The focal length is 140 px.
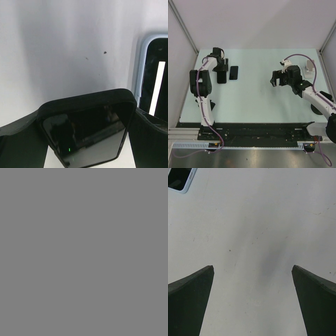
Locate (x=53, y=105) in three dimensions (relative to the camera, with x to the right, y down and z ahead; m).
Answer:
(-0.022, 0.015, 0.099)

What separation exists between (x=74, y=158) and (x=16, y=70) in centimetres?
12.2

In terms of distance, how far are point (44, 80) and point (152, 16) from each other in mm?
137

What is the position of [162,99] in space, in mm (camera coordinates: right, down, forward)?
(92, 19, 156)

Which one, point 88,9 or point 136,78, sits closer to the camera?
point 88,9

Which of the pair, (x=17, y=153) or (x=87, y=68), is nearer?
(x=17, y=153)

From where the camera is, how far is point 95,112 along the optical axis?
99 mm

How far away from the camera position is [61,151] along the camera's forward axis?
0.435ft

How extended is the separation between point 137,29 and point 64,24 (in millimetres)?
77

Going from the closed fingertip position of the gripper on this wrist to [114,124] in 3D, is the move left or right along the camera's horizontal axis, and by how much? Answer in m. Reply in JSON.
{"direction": "right", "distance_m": 0.019}

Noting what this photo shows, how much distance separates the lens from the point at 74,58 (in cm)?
15.6

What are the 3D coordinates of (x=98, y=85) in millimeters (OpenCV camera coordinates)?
(18, 1, 165)

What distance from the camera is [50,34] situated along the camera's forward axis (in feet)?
0.487

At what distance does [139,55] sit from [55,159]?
7.66 inches

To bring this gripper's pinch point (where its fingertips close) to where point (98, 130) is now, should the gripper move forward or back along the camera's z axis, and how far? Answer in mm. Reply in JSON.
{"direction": "back", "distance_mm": 33}

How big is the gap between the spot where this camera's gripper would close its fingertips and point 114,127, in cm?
4.2

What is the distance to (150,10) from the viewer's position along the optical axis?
0.436ft

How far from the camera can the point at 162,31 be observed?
13.9cm

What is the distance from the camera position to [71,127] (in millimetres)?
108

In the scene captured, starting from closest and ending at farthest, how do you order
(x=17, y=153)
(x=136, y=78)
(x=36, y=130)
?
(x=17, y=153) < (x=36, y=130) < (x=136, y=78)

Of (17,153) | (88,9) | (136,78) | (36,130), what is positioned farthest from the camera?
(136,78)

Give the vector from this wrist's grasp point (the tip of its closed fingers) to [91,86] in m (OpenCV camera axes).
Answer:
(0.002, -0.016, 0.017)

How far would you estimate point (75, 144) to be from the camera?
0.127 meters

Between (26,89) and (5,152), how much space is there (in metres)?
0.118

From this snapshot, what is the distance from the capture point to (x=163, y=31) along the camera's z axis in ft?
0.455

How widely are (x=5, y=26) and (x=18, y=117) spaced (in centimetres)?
11.4

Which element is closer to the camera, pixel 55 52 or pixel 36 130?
pixel 36 130
